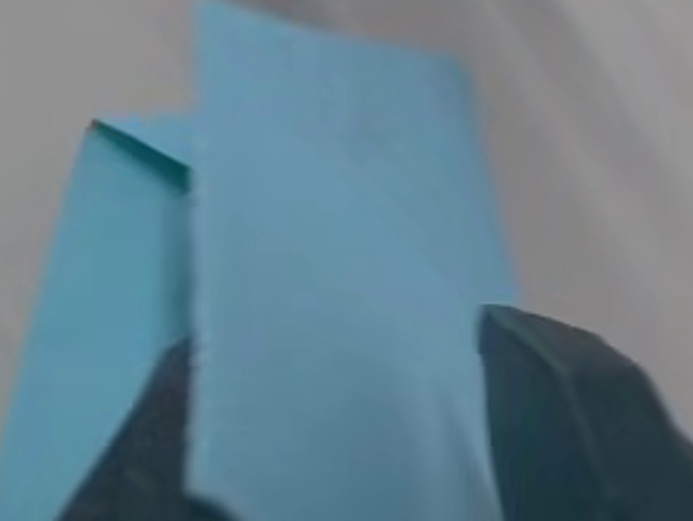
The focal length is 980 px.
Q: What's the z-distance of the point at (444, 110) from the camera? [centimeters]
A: 19.2 centimeters
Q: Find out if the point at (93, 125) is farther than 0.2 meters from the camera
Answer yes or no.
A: no
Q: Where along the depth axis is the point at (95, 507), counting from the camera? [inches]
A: 2.7 inches
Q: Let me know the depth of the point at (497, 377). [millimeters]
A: 89 millimeters
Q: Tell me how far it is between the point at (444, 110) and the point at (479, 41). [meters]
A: 0.043 meters
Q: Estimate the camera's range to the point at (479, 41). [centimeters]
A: 22.7 centimeters
